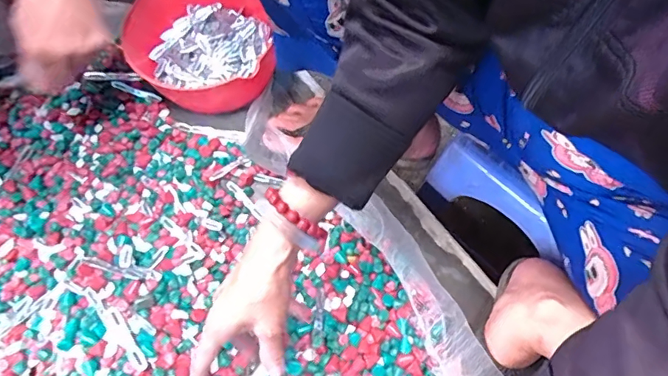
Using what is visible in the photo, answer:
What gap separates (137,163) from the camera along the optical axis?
0.620 m

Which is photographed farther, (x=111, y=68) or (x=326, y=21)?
(x=111, y=68)

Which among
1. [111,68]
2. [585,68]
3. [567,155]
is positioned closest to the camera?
[585,68]

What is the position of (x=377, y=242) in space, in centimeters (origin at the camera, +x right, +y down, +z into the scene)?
(5.1, 6.1, 53.7)

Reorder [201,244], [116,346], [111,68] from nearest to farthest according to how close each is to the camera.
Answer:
[116,346] < [201,244] < [111,68]

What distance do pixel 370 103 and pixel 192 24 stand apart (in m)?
0.411

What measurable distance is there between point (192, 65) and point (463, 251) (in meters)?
0.419

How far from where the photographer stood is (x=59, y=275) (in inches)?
20.91

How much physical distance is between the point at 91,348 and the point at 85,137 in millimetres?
277

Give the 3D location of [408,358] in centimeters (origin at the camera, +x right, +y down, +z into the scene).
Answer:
(8.1, 18.0, 50.8)

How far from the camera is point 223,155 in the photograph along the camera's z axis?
2.027 ft

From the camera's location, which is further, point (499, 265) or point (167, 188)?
point (499, 265)

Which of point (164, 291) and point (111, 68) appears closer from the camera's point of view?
point (164, 291)

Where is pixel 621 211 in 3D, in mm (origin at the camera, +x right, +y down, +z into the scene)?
(227, 18, 362)

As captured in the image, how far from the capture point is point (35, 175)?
2.015ft

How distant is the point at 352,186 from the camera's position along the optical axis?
0.362 m

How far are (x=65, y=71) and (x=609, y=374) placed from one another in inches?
21.18

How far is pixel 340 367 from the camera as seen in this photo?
0.487 m

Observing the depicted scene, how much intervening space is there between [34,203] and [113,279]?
0.173 meters

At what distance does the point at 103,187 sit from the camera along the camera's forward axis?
1.973ft

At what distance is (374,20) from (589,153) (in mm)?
190

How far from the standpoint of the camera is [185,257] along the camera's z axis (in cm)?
53.2

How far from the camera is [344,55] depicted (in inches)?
14.53
